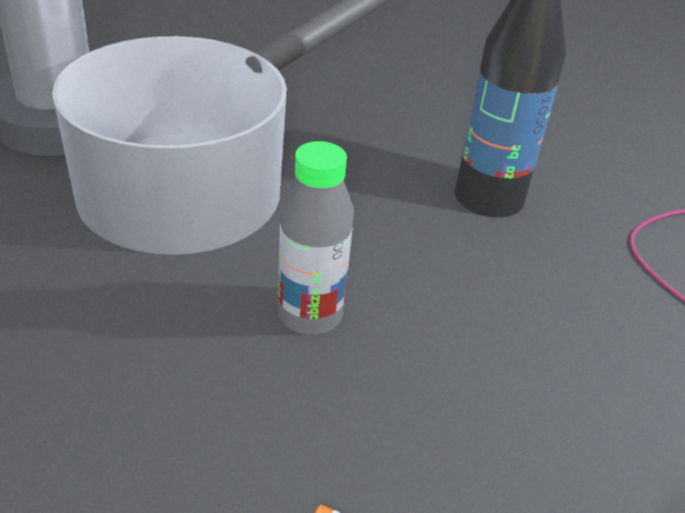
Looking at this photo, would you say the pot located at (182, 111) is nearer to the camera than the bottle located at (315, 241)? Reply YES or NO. NO
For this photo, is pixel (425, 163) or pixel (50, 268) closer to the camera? pixel (50, 268)
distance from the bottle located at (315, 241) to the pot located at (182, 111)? approximately 271 millimetres
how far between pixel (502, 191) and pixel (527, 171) approximately 25 millimetres
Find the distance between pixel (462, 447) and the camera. approximately 474 millimetres
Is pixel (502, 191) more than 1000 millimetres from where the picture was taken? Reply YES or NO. NO
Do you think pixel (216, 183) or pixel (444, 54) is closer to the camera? pixel (216, 183)
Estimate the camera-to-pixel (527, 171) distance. approximately 632 millimetres
